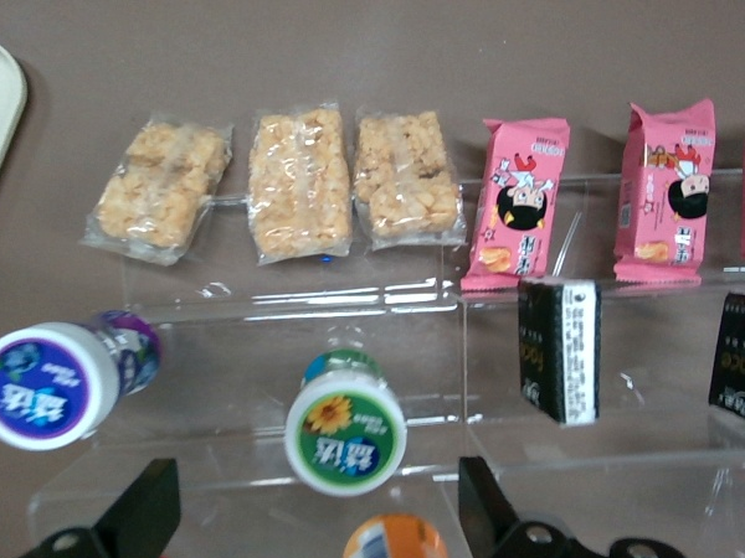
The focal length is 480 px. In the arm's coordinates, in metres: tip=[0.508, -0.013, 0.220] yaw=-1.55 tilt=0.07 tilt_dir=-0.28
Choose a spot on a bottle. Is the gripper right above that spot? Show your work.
Bottle: pixel (51, 378)
Where the gripper would land: (329, 409)
Error right in the image ≈ -0.120 m
Error up in the image ≈ 0.018 m
Image right, in the arm's axes = (cos(yaw), sin(yaw)) = (cos(-1.55), sin(-1.55)) = (0.021, -1.000)
Image up, in the arm's axes = (-sin(yaw), cos(yaw)) = (1.000, 0.021)
Move = error right · image right + error up · image up = -0.120 · (0.021, -1.000) + 0.018 · (1.000, 0.021) = (0.015, 0.120) m
New position = tip + move = (0.508, -0.013) + (0.015, 0.120) = (0.523, 0.107) m
Distance to move = √(0.015² + 0.120²) = 0.121 m
Lined up (within 0.02 m)? 0.121 ≥ 0.02, so no
